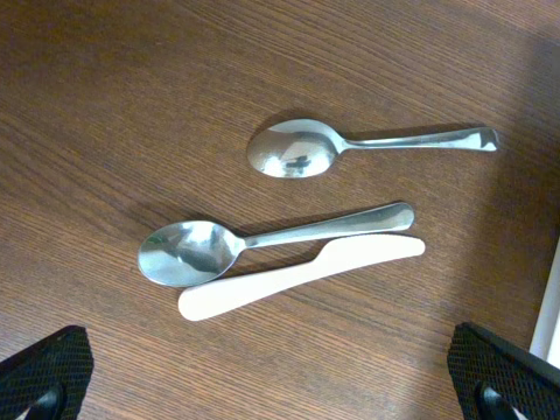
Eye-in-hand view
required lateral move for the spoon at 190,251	Left.
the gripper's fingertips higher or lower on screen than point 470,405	Higher.
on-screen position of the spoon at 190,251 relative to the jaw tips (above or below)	Above.
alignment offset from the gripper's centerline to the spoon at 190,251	Left by 5.2 cm; down by 5.7 cm.
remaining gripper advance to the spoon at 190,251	13.4 cm.
